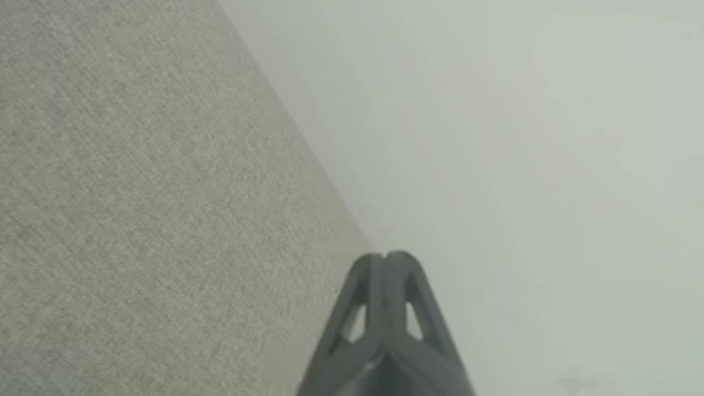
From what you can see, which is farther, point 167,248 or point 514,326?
point 514,326

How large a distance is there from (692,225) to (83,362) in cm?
72.0

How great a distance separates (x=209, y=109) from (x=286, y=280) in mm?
103

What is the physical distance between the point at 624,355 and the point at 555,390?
130mm

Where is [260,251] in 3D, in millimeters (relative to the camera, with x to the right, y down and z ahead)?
(-48, 29, 300)

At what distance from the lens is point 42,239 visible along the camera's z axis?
19.2cm

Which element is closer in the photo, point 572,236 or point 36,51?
point 36,51

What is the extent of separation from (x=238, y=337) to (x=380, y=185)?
1.506 ft

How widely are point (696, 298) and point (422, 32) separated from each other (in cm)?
54.3

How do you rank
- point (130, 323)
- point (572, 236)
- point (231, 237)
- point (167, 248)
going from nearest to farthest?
point (130, 323), point (167, 248), point (231, 237), point (572, 236)

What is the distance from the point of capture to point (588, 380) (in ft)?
2.76

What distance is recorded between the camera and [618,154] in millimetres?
635

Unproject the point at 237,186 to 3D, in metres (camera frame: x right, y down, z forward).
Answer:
(-0.061, -0.007, 0.306)

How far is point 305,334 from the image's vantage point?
0.31 meters

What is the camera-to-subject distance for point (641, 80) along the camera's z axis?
0.59m

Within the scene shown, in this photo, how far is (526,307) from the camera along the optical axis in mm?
778

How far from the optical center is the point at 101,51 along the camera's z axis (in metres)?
0.25

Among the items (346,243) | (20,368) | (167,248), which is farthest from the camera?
(346,243)

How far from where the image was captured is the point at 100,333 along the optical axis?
19.7 centimetres

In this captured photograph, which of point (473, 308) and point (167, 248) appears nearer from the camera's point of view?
point (167, 248)

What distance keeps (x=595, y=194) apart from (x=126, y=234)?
0.60m

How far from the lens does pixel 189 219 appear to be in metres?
0.26

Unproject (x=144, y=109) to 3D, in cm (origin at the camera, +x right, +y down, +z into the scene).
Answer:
(-9.4, -4.1, 26.3)
